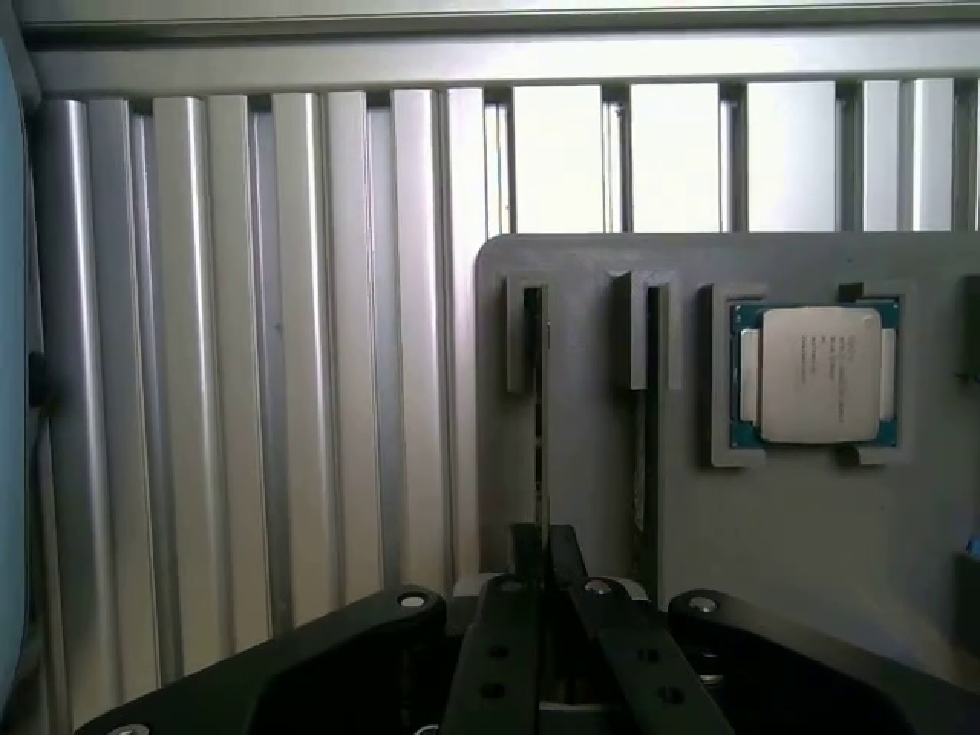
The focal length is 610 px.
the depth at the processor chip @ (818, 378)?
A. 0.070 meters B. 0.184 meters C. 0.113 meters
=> B. 0.184 meters
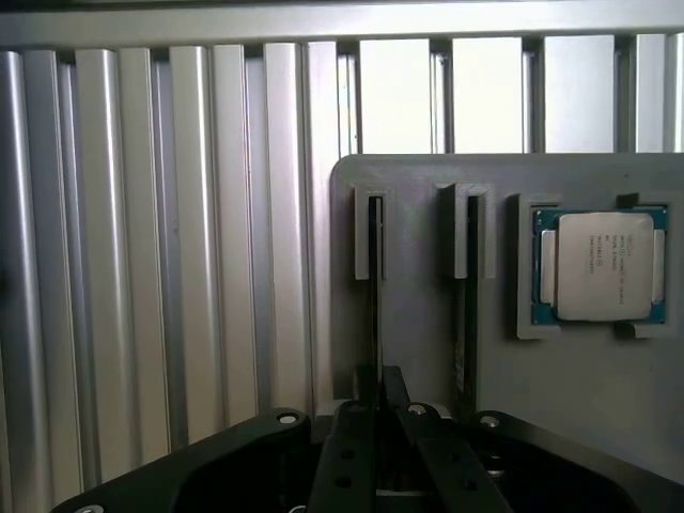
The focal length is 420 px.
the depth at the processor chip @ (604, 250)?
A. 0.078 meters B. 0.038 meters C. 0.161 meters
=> C. 0.161 meters
